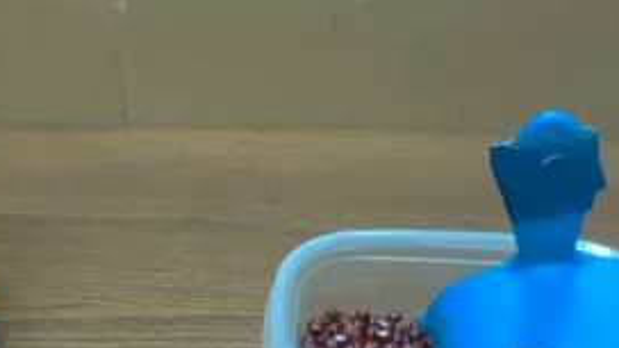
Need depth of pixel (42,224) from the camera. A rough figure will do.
approximately 488mm
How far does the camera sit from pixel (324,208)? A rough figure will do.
approximately 520mm
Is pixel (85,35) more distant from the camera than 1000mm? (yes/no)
no
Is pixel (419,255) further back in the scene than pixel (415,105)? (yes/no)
no
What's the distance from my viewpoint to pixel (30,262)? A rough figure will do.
approximately 444mm
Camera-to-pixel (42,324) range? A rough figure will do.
approximately 393mm
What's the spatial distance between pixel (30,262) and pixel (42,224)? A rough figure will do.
approximately 49mm
